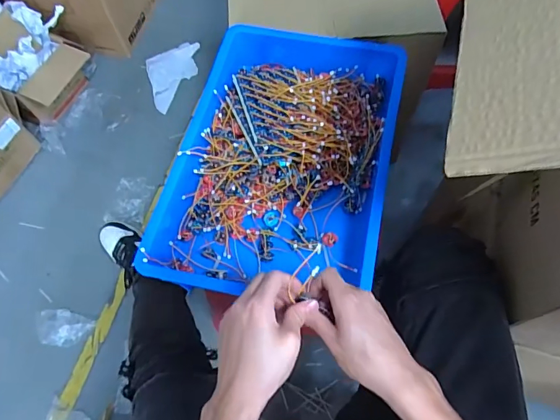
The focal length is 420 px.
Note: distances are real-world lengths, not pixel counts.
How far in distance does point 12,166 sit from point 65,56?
33.9 centimetres

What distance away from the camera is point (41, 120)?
1.187 meters

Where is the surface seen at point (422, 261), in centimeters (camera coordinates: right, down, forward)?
(17.7, 6.4, 52.3)

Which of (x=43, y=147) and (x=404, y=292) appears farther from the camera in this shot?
(x=43, y=147)

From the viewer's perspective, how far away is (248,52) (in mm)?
712

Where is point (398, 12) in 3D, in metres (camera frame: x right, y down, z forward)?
(0.214, -0.356, 0.759)

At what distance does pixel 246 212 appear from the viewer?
609 mm

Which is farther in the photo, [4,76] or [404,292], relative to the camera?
[4,76]

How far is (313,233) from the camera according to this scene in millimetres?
603

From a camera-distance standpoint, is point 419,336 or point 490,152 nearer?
point 490,152

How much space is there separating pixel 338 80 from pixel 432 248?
33.5 cm

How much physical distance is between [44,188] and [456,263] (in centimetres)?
115.3

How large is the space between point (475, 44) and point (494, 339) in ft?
1.024

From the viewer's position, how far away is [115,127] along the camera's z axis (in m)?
1.278

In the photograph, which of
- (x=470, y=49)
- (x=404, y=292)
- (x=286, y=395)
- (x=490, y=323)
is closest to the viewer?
(x=470, y=49)

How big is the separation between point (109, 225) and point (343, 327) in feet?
2.690

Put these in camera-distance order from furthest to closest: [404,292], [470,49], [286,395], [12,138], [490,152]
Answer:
[12,138] > [286,395] > [404,292] > [470,49] > [490,152]

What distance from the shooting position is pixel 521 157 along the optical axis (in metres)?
0.243

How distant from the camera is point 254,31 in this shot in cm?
68.7

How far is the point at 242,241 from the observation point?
600mm

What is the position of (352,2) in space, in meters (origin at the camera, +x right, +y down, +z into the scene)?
(0.135, -0.387, 0.788)

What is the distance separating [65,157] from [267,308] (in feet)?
3.486

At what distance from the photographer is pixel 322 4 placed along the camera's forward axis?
0.809 meters
